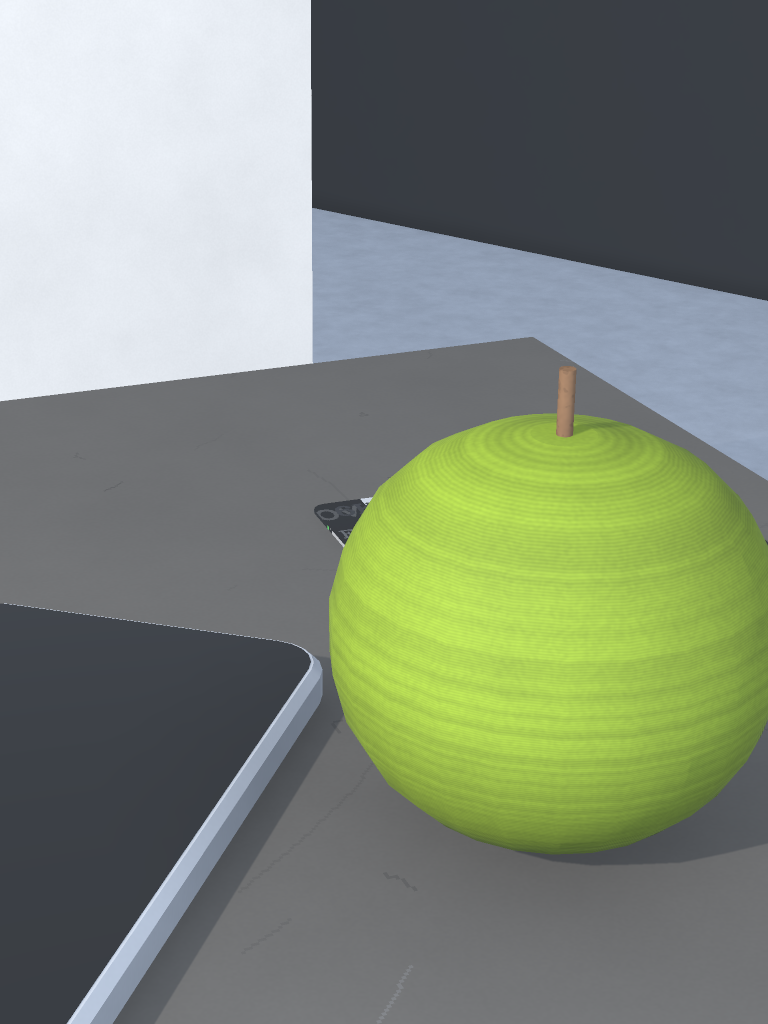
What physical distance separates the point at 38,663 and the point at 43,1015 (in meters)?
0.098

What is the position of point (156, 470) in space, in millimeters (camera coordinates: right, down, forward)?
(-53, -10, 432)

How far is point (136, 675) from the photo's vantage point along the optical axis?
320mm

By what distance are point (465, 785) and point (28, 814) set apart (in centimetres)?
6.8

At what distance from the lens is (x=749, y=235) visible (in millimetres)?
3745

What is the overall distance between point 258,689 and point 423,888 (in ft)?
0.180

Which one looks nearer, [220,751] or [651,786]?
[651,786]

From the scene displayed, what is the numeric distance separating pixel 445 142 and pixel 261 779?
3.961 metres

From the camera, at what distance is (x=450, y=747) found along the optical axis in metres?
0.258

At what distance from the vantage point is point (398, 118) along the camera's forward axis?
422.0 cm

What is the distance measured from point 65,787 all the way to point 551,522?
8.9 centimetres

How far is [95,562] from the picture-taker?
38.3 centimetres

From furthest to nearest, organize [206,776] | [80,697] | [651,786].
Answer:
1. [80,697]
2. [206,776]
3. [651,786]

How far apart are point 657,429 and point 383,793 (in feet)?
0.610

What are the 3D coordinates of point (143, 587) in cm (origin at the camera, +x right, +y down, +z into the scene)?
(-4.9, 1.5, 37.2)

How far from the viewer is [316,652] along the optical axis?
347mm

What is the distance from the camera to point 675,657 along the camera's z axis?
0.829ft

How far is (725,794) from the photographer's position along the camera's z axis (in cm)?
30.2

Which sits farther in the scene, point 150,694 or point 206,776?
point 150,694

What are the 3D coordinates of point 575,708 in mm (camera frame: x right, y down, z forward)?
(26, 27, 251)

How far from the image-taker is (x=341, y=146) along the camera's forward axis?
171.32 inches

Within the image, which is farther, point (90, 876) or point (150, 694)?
point (150, 694)

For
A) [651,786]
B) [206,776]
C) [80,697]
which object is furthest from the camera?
[80,697]
